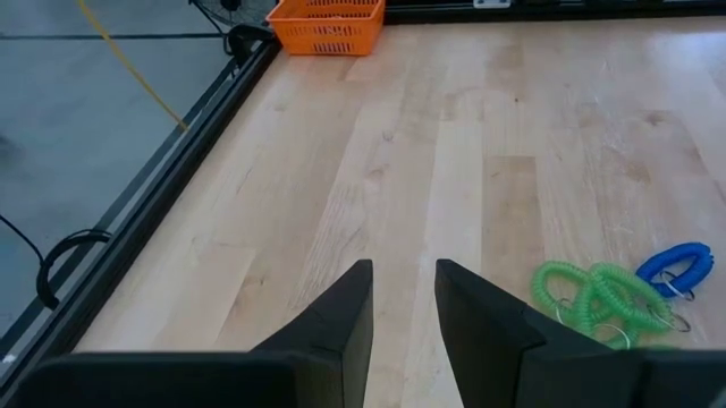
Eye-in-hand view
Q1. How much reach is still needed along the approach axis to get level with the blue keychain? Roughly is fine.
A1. Close to 12 centimetres.

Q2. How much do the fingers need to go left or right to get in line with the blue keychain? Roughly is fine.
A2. Should be 21 centimetres to the right.

